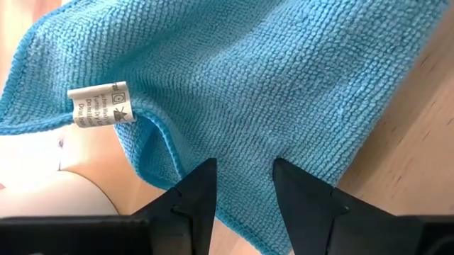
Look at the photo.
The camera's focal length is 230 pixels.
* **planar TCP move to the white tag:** 6.5 cm to the left; 3.3 cm up.
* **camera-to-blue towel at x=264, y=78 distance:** 9.7 cm.
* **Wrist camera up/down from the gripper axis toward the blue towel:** Up.
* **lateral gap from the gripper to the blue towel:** 0.5 cm to the right.
